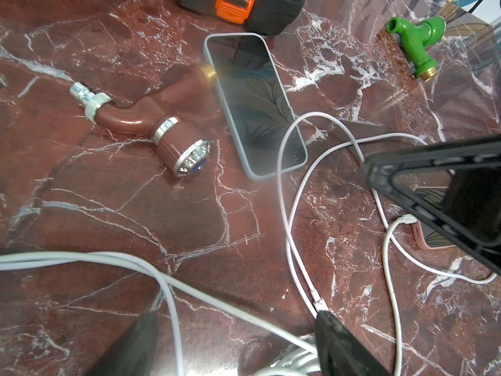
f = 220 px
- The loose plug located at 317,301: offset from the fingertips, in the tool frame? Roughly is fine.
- right by 8 cm, down by 9 cm, forward by 8 cm
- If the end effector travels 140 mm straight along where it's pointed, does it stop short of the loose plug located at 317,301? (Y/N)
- N
